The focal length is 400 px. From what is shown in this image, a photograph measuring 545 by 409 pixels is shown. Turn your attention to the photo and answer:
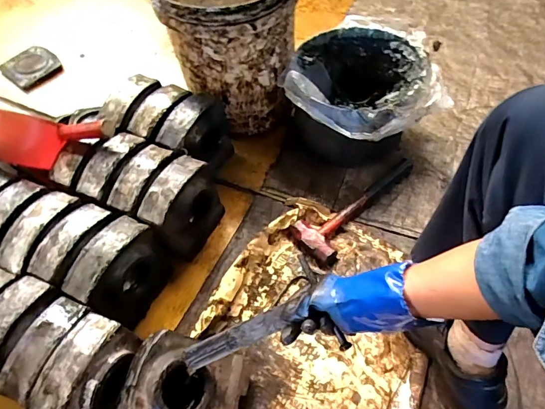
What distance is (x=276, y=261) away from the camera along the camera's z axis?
83.1cm

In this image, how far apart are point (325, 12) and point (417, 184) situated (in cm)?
61.6

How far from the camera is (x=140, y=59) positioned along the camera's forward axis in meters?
1.203

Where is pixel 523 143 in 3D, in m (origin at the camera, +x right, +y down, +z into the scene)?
(0.252, -0.061, 0.392)

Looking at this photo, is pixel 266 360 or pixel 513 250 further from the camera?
pixel 266 360

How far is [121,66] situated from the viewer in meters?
1.187

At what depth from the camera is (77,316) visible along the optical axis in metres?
0.636

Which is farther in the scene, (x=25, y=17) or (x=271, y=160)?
(x=25, y=17)

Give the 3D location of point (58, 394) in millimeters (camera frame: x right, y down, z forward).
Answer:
(-296, 264, 557)

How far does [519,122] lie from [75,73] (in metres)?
1.162

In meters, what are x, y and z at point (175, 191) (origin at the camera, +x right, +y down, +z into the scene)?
(-0.175, -0.023, 0.741)

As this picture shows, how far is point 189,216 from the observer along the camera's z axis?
0.772 m

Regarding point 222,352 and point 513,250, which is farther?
point 222,352

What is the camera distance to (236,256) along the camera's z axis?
838 mm

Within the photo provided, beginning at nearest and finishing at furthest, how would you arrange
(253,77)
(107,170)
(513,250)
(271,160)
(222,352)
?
1. (513,250)
2. (222,352)
3. (107,170)
4. (253,77)
5. (271,160)

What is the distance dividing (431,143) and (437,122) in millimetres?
70

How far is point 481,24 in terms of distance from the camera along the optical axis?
41.45 inches

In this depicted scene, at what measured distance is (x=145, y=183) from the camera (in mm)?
760

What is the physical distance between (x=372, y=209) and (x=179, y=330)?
0.469 m

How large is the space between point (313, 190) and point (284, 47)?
306mm

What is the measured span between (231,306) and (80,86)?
0.790 m

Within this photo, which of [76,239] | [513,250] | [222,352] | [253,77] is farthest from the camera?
[253,77]

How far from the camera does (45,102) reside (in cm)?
112.6
